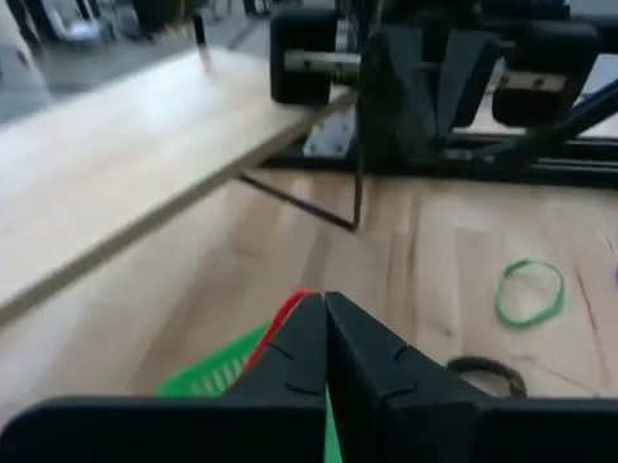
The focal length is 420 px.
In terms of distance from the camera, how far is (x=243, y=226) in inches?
16.97

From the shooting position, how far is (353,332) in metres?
0.081

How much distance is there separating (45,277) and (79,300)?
206 millimetres

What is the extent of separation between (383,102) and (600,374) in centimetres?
23.3

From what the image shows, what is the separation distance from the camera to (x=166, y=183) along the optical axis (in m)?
0.236

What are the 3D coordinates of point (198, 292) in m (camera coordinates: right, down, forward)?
(-0.098, 0.054, 0.365)

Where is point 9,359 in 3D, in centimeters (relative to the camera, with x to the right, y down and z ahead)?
(-24.2, 10.4, 32.0)

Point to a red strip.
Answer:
(283, 315)

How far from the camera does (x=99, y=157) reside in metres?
0.265

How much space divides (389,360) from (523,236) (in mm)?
374

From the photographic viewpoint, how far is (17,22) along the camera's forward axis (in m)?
4.011

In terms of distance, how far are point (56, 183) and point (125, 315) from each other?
147 millimetres

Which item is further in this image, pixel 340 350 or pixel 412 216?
pixel 412 216

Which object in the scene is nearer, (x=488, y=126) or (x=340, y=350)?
(x=340, y=350)

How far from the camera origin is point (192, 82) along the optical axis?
0.352m

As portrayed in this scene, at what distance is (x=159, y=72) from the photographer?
1.241 ft

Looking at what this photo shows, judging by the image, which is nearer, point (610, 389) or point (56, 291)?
point (56, 291)

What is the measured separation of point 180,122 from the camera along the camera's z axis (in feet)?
0.965
